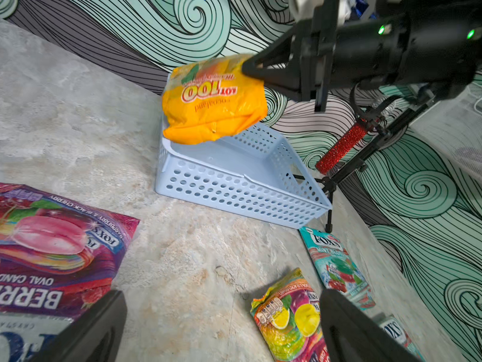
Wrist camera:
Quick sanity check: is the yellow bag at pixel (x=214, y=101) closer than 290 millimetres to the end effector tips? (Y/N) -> Y
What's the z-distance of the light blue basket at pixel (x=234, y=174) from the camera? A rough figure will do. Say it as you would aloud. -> three hundred one millimetres
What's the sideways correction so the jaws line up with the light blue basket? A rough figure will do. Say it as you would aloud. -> nineteen millimetres right
